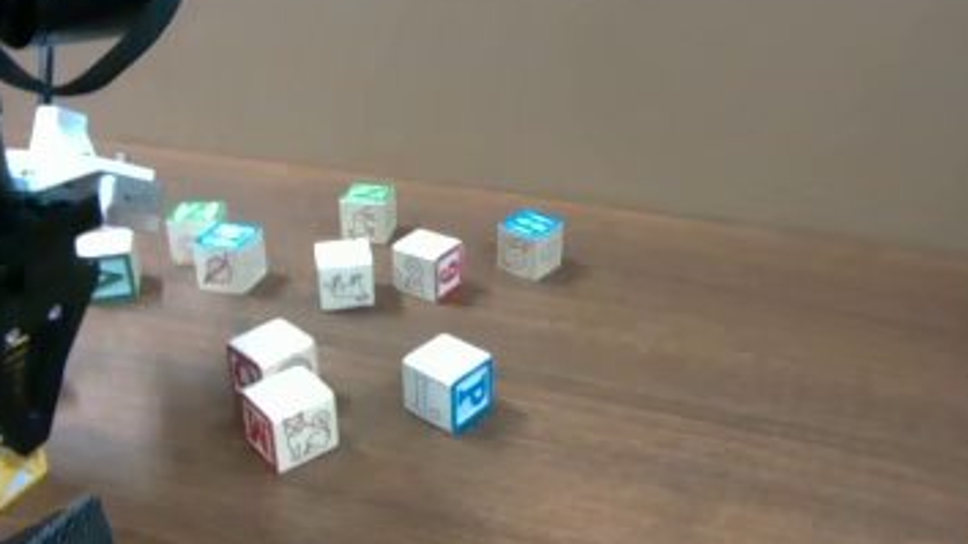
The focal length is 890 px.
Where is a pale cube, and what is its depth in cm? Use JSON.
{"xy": [285, 400], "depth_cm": 37.2}
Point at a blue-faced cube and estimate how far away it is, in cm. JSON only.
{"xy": [449, 367], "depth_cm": 39.9}
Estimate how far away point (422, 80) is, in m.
0.647
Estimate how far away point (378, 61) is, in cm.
65.0
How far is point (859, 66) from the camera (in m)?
0.564
